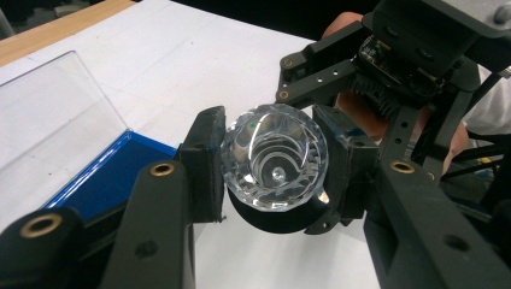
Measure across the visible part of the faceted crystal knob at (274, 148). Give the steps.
True size ~ 3.8 cm
Endpoints: (274, 104), (274, 211)
Apparent size = 211 - 104 = 107 px
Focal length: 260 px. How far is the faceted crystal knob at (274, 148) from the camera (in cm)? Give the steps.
Depth = focal length * true size / apparent size = 260 * 3.8 / 107 = 9.2 cm
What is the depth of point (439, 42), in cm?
11.7
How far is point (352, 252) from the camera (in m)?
0.220
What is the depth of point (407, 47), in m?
0.130
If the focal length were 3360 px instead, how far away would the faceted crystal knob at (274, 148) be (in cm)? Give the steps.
Depth = focal length * true size / apparent size = 3360 * 3.8 / 107 = 119.3 cm
